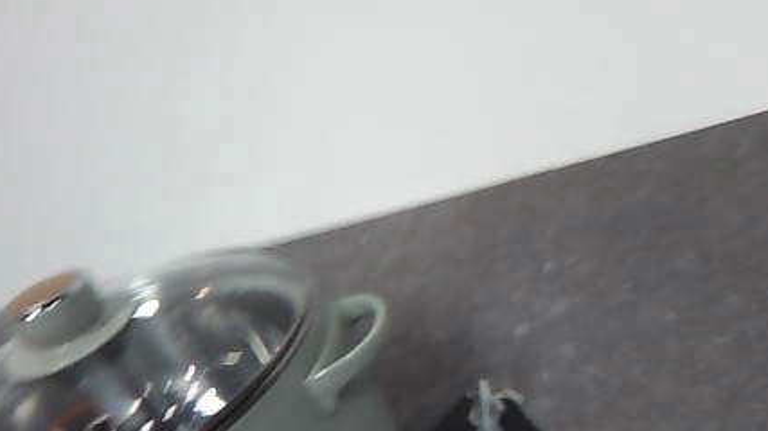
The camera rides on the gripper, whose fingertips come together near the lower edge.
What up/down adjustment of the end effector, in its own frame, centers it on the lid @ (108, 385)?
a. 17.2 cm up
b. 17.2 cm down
b
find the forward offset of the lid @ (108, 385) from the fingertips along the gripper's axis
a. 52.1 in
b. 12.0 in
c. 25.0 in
b
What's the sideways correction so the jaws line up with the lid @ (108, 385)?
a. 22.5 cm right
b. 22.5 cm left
b
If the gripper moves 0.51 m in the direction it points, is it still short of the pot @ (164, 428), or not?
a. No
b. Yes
a
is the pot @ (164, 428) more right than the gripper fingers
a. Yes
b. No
b
